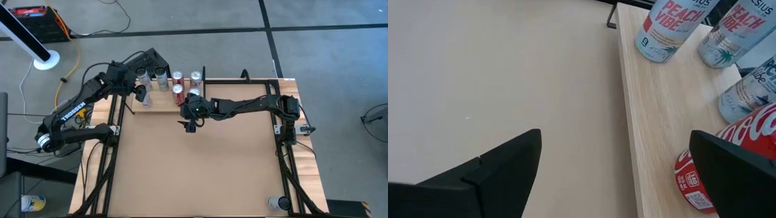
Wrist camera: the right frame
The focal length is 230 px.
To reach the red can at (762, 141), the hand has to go right.
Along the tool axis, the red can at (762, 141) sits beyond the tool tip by 1 in.
